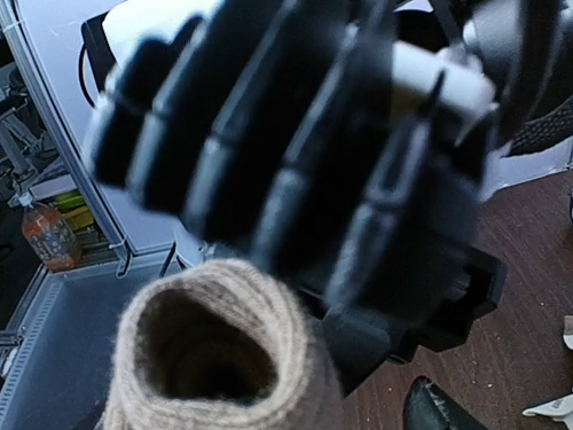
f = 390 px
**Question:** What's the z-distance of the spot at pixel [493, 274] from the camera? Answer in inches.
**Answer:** 3.7 in

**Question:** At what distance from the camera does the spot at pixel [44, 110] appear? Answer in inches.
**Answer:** 23.3 in

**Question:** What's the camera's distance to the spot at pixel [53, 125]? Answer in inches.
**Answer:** 24.1 in

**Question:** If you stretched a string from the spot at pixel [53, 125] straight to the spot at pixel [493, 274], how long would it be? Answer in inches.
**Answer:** 28.7 in

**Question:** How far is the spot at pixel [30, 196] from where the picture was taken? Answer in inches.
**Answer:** 29.3 in

